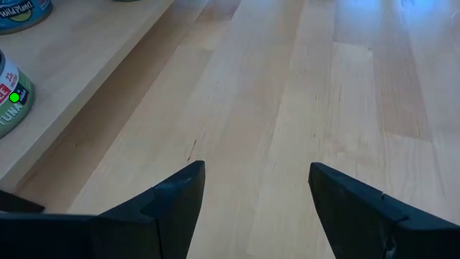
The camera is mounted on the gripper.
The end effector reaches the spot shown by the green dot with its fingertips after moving 16 cm to the left, 2 cm up and 6 cm forward.
